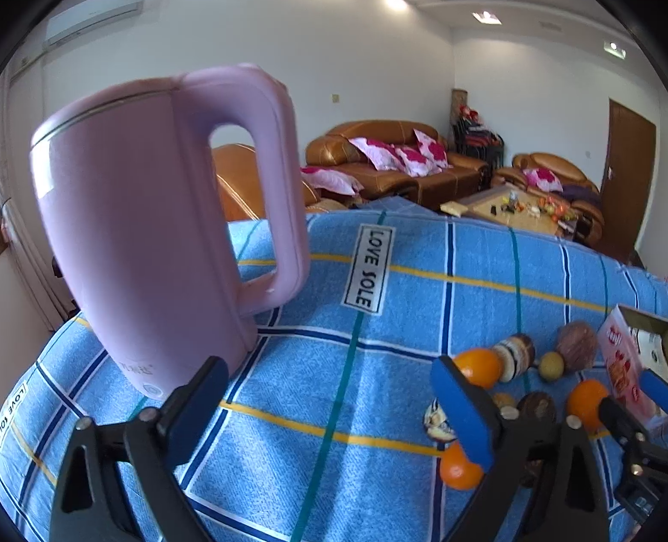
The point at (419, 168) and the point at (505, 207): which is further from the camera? the point at (419, 168)
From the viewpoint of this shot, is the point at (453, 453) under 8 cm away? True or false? false
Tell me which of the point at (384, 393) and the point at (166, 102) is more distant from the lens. the point at (384, 393)
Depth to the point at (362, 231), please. roughly 26.6 cm
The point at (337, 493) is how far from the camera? roughly 10.9 cm
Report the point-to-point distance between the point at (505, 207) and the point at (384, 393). roughly 170.1 cm
